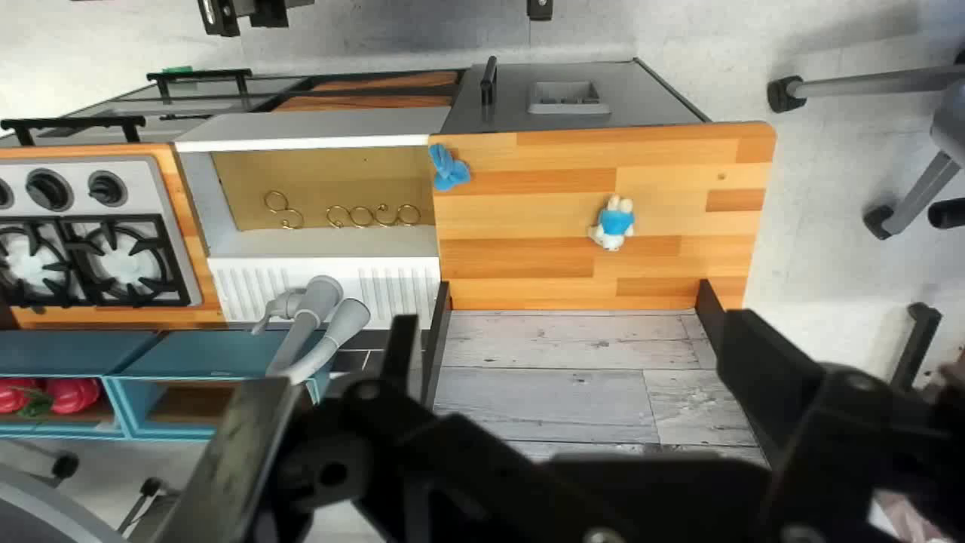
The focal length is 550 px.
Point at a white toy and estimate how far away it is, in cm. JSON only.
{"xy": [611, 231], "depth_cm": 68.1}
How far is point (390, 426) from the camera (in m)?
0.10
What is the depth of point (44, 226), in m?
0.79
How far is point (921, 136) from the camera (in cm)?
113.5
